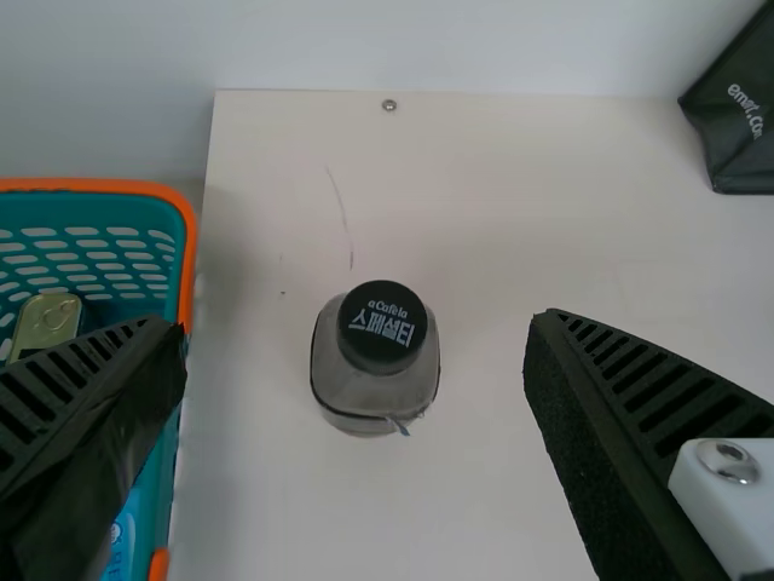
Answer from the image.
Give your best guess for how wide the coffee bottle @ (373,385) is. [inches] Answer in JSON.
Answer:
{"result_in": 2.5}
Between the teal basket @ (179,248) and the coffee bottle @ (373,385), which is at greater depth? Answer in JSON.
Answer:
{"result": "teal basket"}
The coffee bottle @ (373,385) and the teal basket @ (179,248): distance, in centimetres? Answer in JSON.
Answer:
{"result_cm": 18.7}
